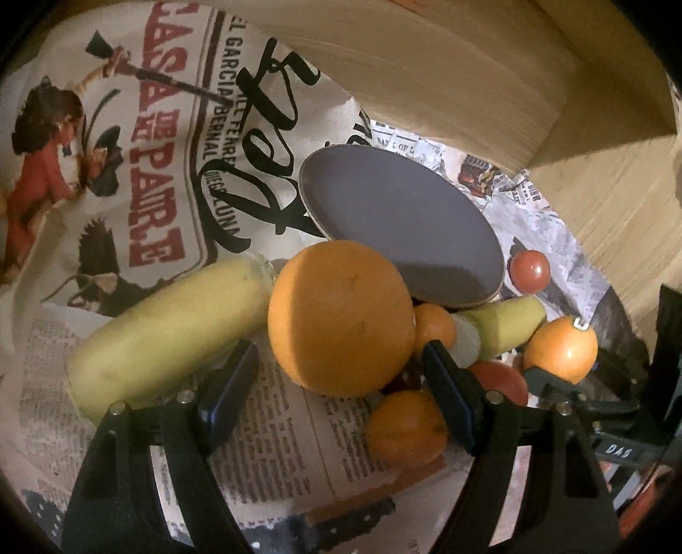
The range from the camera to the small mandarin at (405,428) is 8.7 cm.
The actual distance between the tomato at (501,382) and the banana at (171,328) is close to 14.6 cm.
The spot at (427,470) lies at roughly 9.9 cm from the camera.
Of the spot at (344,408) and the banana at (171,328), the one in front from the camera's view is the banana at (171,328).
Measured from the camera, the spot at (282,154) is 22.3 cm away.
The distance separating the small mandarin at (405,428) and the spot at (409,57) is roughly 35.9 cm.
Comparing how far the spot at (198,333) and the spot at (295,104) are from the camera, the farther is the spot at (295,104).
